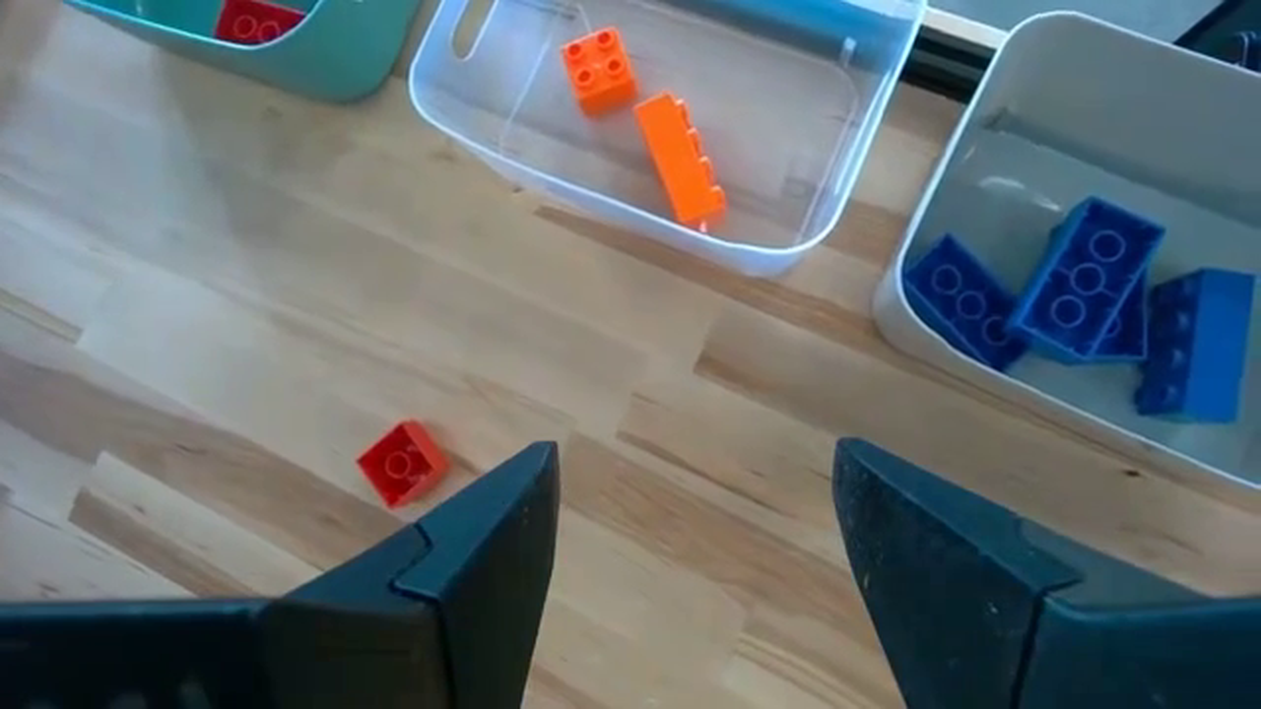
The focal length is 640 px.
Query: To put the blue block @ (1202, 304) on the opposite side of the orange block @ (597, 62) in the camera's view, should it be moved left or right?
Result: left
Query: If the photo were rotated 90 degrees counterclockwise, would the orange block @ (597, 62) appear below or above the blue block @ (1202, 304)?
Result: below
